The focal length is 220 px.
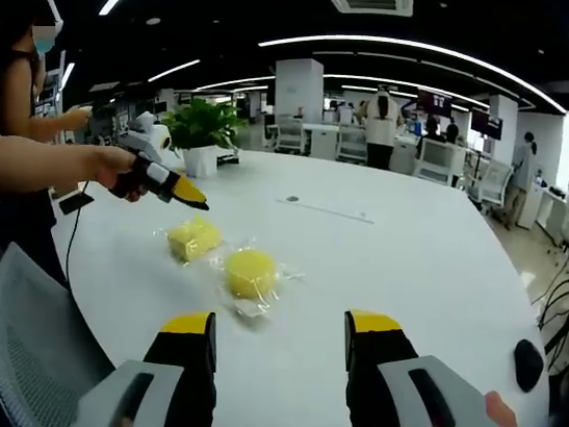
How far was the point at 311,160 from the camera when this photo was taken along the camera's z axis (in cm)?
110.7

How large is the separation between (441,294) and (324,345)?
0.780 feet

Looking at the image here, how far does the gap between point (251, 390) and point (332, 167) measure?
0.965 meters

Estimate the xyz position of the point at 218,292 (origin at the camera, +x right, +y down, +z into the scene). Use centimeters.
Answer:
(-10.3, 12.4, 32.1)

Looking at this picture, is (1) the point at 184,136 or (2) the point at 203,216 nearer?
(2) the point at 203,216

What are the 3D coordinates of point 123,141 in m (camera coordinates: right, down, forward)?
(-0.268, -0.123, 0.281)

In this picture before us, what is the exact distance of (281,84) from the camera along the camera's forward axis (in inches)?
197.35

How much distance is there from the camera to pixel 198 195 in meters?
0.309

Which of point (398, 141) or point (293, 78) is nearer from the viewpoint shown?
point (398, 141)

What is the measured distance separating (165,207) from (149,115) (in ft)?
1.201

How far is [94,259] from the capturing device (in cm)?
34.9

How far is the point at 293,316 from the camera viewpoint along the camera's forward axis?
286 mm

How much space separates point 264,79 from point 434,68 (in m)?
4.521

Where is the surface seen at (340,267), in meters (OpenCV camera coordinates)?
(0.102, 0.097, 0.383)

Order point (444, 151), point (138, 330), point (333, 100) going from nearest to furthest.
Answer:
point (138, 330) < point (444, 151) < point (333, 100)

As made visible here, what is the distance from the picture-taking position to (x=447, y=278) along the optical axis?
1.085 ft

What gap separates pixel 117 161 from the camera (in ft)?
0.843

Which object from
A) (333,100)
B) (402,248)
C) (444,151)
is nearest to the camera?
(402,248)

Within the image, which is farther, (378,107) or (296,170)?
(378,107)

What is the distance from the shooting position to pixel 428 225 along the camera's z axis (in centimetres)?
52.1

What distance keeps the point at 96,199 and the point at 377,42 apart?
5200 mm

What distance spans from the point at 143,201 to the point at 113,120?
244.75 inches

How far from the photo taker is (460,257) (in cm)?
38.5
